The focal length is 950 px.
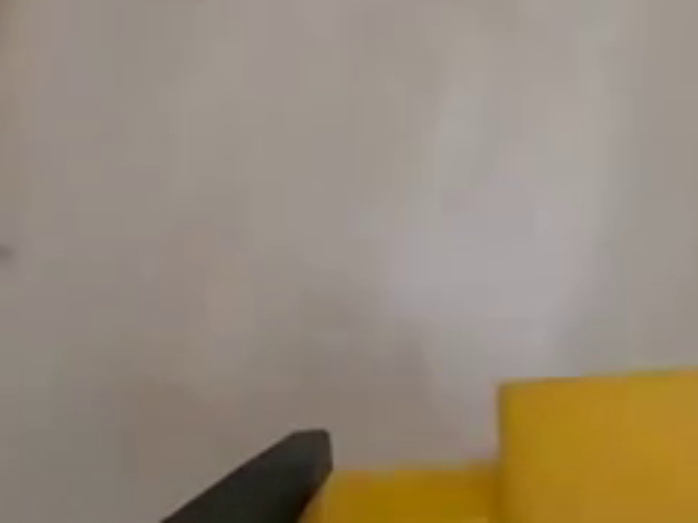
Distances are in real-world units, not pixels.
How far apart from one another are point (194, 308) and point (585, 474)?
153mm

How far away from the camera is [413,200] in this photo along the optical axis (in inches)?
8.68

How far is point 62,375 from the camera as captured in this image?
0.707 ft

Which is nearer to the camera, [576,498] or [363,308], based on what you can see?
[576,498]

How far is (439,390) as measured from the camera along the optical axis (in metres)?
0.217

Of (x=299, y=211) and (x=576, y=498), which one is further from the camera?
(x=299, y=211)

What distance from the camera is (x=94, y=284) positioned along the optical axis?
0.218 metres

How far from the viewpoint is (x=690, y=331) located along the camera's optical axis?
0.717ft

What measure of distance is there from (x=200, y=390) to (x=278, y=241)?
37 millimetres

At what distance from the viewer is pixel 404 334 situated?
0.218 m

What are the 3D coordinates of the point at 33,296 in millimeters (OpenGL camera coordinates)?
(-67, -8, -217)

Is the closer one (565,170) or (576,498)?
(576,498)

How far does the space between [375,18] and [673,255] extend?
90 millimetres

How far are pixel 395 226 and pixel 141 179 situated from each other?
0.057 m

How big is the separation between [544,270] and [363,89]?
0.059m

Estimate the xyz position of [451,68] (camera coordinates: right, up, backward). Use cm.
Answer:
(2.4, 4.5, -22.3)

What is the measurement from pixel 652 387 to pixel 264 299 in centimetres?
14.7

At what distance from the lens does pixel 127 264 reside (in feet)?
0.715

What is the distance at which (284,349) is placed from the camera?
217 millimetres

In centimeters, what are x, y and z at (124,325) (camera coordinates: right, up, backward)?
(-4.8, -1.4, -21.7)

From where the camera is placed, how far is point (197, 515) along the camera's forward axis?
0.083 meters
